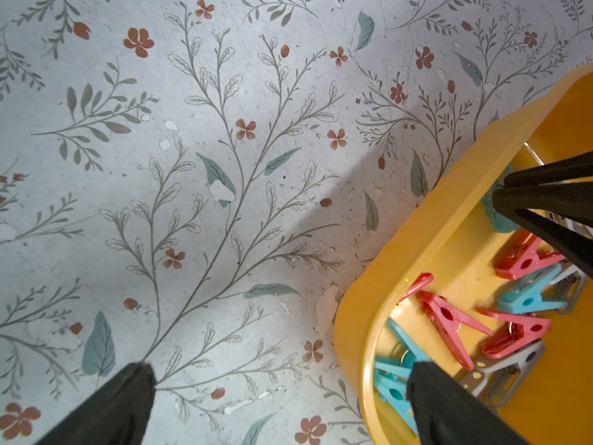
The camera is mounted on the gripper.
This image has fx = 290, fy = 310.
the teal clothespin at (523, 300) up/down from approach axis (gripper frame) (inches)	2.1 down
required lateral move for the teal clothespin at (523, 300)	right
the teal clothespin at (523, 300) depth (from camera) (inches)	8.0
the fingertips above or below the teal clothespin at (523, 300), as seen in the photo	below
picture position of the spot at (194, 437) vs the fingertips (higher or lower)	lower
